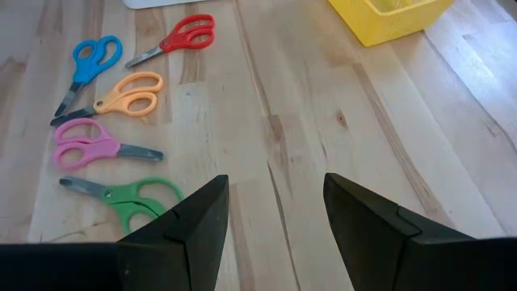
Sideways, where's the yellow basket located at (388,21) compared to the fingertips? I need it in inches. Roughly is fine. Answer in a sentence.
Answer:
The left/right displacement of the yellow basket located at (388,21) relative to the tool tip is 5 in right.
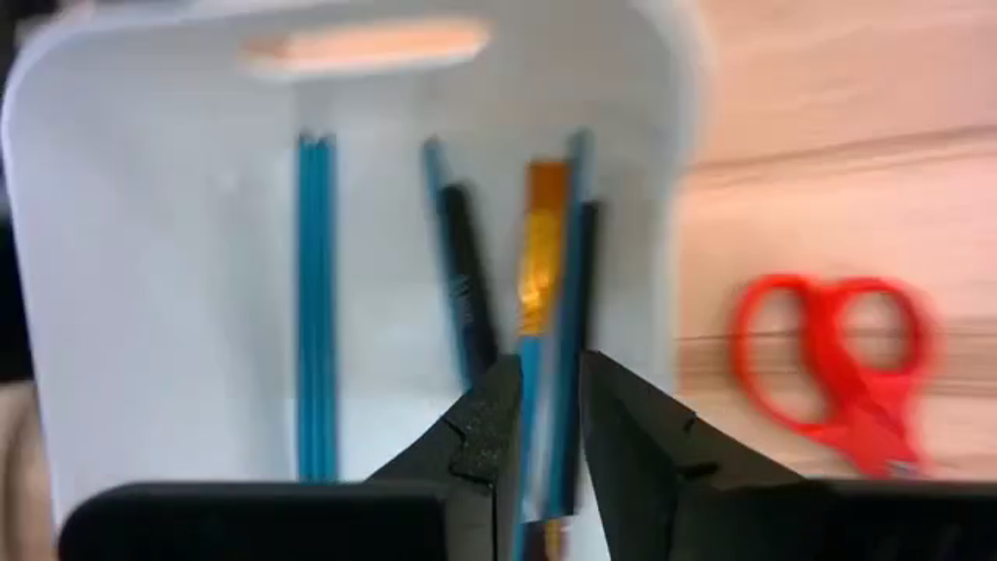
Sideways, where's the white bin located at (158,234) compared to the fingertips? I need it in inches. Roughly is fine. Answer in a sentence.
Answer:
The left/right displacement of the white bin located at (158,234) relative to the tool tip is 5 in left.
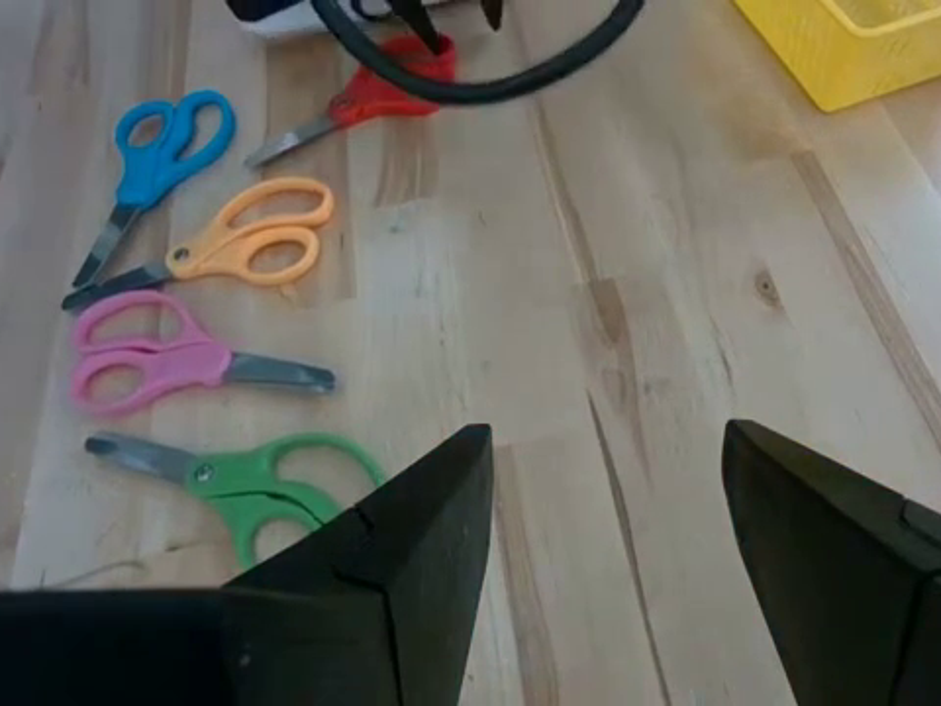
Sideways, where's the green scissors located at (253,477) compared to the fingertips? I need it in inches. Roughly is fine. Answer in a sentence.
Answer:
The left/right displacement of the green scissors located at (253,477) relative to the tool tip is 5 in left.
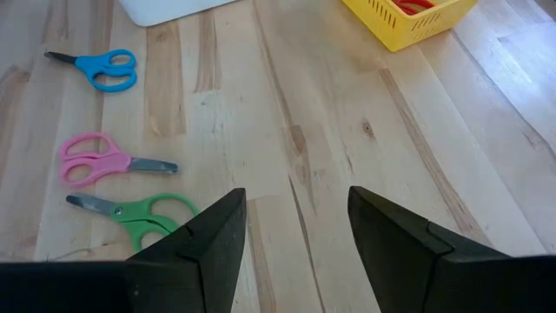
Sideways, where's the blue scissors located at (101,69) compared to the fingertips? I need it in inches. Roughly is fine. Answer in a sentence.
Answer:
The left/right displacement of the blue scissors located at (101,69) relative to the tool tip is 8 in left.
